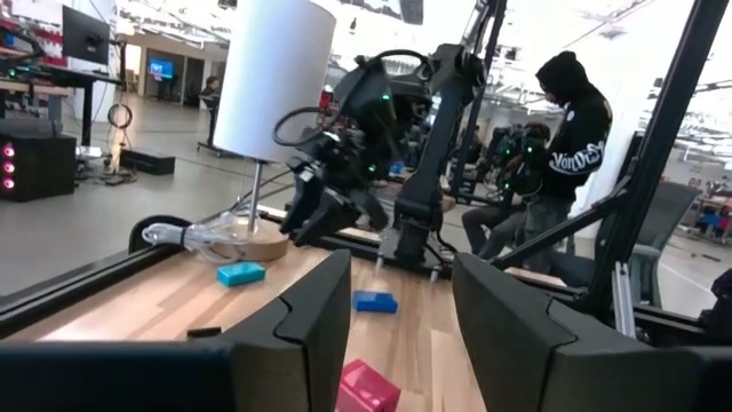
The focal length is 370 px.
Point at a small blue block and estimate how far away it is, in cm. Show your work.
Position in the image: (235, 275)
Endpoints: (217, 279), (263, 268)
Size in the image = √((263 - 217)² + (279 - 268)²) = 47 px
Physical size ≈ 6.5 cm
Distance = focal length × physical size / size in the image = 370 × 6.5 / 47 = 51.2 cm
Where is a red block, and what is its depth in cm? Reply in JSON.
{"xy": [370, 394], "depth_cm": 33.5}
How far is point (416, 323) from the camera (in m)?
0.522
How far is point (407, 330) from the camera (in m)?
0.497
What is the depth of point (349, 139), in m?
0.460
